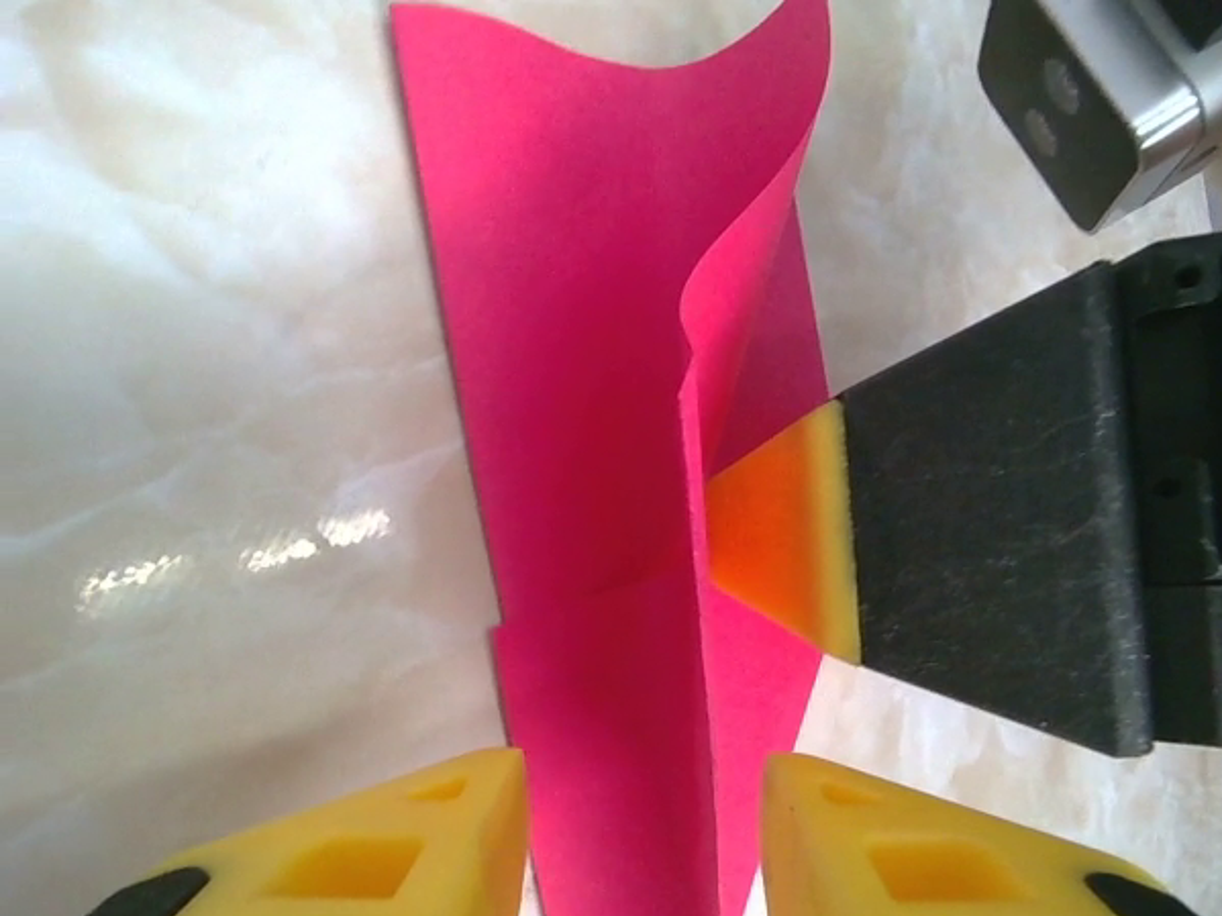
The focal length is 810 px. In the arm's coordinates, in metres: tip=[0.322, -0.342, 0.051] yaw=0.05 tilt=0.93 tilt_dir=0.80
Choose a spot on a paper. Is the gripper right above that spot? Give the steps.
Paper: pixel (592, 406)
Going straight down, the gripper lands at: (480, 748)
Error right in the image ≈ 0.015 m
Error up in the image ≈ 0.052 m
Image right, in the arm's axes = (cos(yaw), sin(yaw)) = (cos(0.05), sin(0.05)) = (0.999, 0.050)
Image up, in the arm's axes = (-sin(yaw), cos(yaw)) = (-0.050, 0.999)
Move = error right · image right + error up · image up = 0.015 · (0.999, 0.050) + 0.052 · (-0.050, 0.999) = (0.012, 0.053) m
New position = tip + move = (0.322, -0.342) + (0.012, 0.053) = (0.334, -0.289) m
Distance to move = √(0.012² + 0.053²) = 0.054 m
Lined up (within 0.02 m)? 0.054 ≥ 0.02, so no
